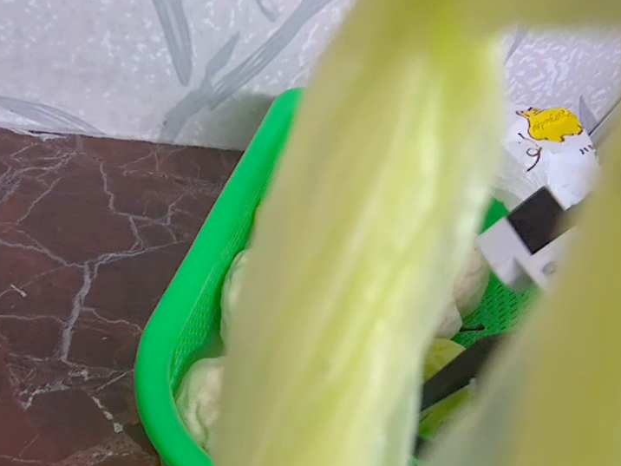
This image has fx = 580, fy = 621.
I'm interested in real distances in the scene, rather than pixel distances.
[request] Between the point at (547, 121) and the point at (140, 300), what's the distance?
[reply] Around 38.2 cm.
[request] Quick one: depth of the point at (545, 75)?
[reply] About 75.8 cm.
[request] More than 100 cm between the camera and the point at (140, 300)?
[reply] No
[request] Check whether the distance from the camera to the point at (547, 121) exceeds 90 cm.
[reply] No
